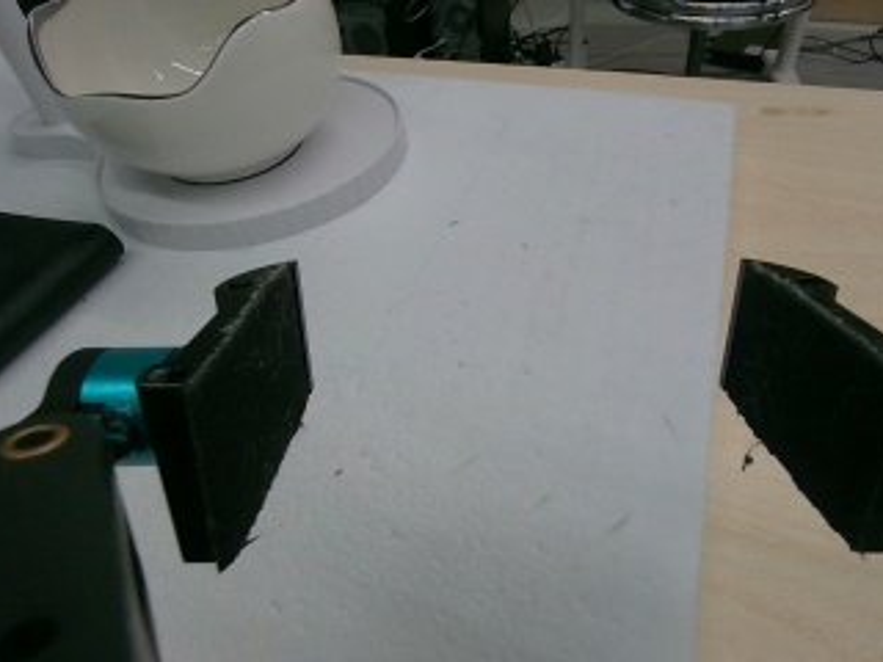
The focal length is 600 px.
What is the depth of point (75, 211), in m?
0.319
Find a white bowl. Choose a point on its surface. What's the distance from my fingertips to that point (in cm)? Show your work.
Where the fingertips would meet: at (515, 365), depth ≈ 11.2 cm
White bowl: at (230, 73), depth ≈ 24.5 cm
Forward = object depth - fingertip depth = 24.5 - 11.2 = 13.3 cm
Right of the fingertips ≈ -10.6 cm
Down from the fingertips ≈ -11.2 cm
Distance = √(forward² + right² + down²) = √(13.3² + (-10.6)² + (-11.2)²) = 20.4 cm
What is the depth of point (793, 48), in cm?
163.4
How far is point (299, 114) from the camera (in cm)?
28.2
